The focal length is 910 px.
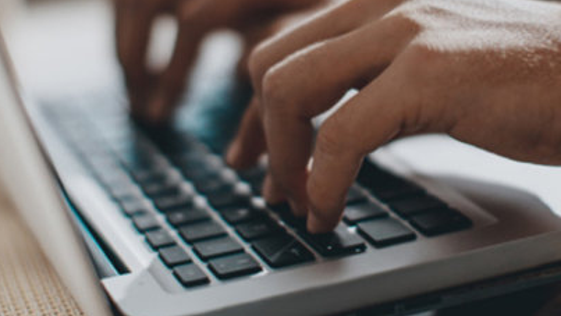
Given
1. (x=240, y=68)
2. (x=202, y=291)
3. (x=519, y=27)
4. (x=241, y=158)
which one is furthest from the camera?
(x=240, y=68)

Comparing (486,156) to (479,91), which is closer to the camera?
(479,91)

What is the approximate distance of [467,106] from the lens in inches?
16.0

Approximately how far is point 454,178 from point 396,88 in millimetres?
90

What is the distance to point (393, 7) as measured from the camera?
0.46m

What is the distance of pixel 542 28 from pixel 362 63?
0.09 m

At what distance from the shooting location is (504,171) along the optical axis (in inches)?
18.6

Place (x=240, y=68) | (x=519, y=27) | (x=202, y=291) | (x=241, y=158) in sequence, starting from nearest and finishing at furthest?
(x=202, y=291)
(x=519, y=27)
(x=241, y=158)
(x=240, y=68)

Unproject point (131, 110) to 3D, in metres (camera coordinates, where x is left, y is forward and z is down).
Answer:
(0.11, 0.68, -0.04)

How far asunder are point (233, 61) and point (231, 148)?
267mm

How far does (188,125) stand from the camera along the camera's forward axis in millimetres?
640

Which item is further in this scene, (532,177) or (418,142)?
(418,142)

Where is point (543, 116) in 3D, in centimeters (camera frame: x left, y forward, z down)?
(-12, 41, -2)

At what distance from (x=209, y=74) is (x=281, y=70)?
331 millimetres

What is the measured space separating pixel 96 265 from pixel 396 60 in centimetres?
16

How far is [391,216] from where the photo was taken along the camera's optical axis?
43cm

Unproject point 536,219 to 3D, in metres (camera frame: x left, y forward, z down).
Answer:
(-0.12, 0.41, 0.03)

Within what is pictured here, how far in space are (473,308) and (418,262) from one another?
1.2 inches

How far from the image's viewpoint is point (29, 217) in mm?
467

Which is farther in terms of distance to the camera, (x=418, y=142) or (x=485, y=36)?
(x=418, y=142)

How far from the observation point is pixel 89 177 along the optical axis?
547 millimetres

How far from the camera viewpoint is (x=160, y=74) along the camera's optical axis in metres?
0.71

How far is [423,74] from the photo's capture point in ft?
1.33
